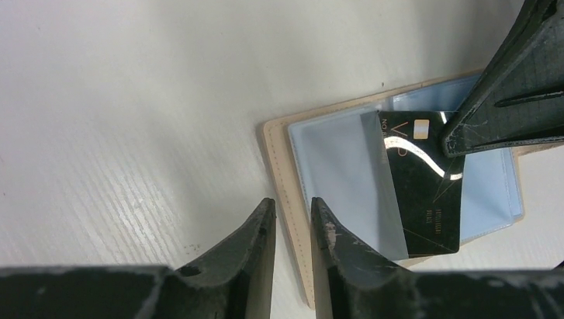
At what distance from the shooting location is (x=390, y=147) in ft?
0.610

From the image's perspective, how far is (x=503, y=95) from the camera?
164 millimetres

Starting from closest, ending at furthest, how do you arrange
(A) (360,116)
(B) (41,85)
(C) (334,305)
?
(C) (334,305) < (B) (41,85) < (A) (360,116)

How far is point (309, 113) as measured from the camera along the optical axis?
0.180 m

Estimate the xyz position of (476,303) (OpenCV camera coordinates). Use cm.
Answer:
(1.8, 1.3, 3.0)

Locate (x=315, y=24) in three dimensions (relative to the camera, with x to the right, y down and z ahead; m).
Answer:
(0.018, -0.073, 0.181)

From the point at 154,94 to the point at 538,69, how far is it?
0.605ft

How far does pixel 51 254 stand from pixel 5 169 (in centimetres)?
4.2

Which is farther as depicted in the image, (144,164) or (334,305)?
(144,164)

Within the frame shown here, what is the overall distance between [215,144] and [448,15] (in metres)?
0.162

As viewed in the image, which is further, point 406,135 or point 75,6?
point 406,135

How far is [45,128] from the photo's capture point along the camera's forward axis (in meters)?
0.152

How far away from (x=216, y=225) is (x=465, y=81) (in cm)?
16.7

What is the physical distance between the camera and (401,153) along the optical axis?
187 millimetres

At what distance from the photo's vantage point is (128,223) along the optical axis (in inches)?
6.32

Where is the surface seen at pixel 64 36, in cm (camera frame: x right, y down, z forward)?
(-9.7, -5.5, 15.4)

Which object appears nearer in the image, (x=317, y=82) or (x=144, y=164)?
(x=144, y=164)

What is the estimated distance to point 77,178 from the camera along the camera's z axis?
0.155 metres

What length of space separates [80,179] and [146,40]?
0.233 feet

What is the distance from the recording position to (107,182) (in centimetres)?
15.8

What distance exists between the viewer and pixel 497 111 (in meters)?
0.168

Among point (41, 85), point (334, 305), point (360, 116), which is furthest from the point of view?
point (360, 116)

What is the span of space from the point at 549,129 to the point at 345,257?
152 millimetres
